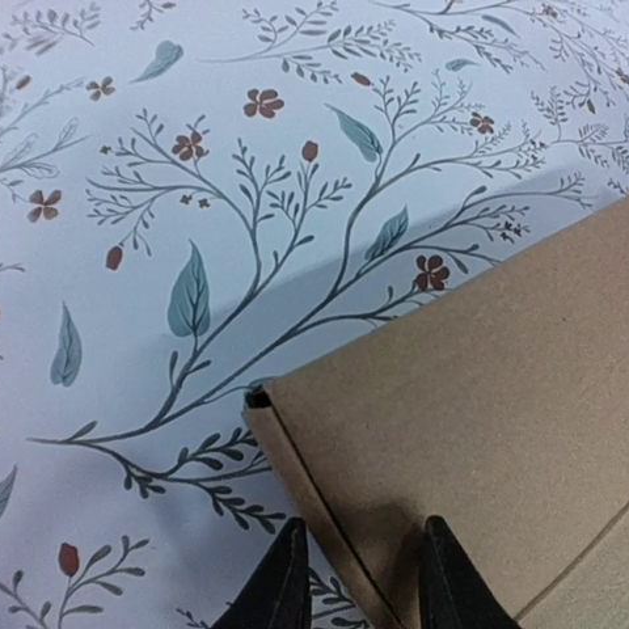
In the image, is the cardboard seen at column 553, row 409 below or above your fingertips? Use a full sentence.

In the image, the cardboard seen at column 553, row 409 is above the fingertips.

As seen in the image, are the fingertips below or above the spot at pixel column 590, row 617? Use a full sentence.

The fingertips appear above the spot at pixel column 590, row 617 in the image.

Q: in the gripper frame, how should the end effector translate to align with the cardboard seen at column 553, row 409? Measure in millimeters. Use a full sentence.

Depth aside, aligning with the cardboard seen at column 553, row 409 needs a move of 51 mm right and 14 mm up.

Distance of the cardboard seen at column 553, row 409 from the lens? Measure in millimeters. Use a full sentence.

From where the picture was taken, the cardboard seen at column 553, row 409 is about 112 mm away.

